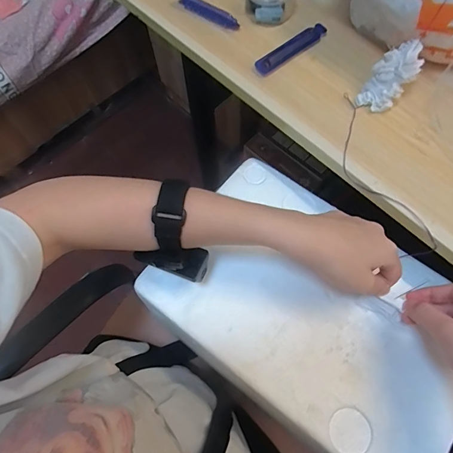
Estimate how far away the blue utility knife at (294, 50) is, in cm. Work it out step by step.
Edge pixels: (256, 71), (325, 27)
True size across the line of sight ≈ 9.7 cm
Apparent size = √((325 − 256)² + (71 − 27)²) = 82 px
Focal length ≈ 360 px
Depth = focal length × true size / apparent size = 360 × 9.7 / 82 = 42.6 cm
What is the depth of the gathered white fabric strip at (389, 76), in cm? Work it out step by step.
Edge pixels: (418, 39), (363, 106)
True size across the line of sight ≈ 9.3 cm
Apparent size = √((418 − 363)² + (106 − 39)²) = 87 px
Depth = focal length × true size / apparent size = 360 × 9.3 / 87 = 38.5 cm
